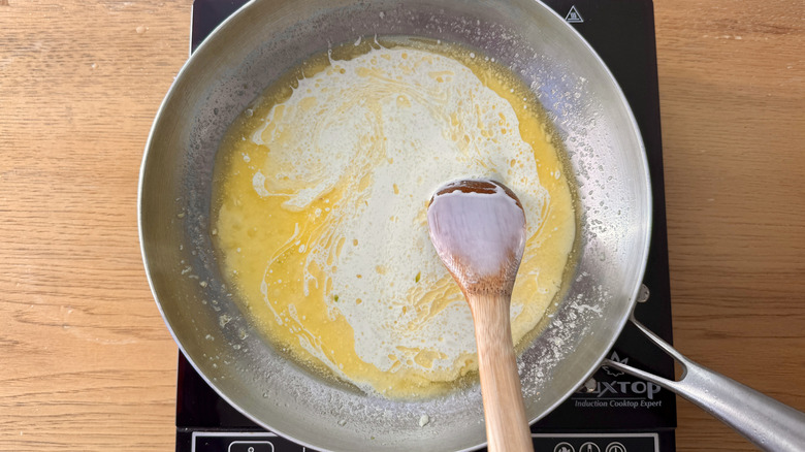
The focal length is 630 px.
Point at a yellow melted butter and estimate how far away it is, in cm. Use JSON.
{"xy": [380, 199], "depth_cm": 37.1}
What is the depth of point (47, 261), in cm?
36.7
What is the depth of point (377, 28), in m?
0.387
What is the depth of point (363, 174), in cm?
37.3
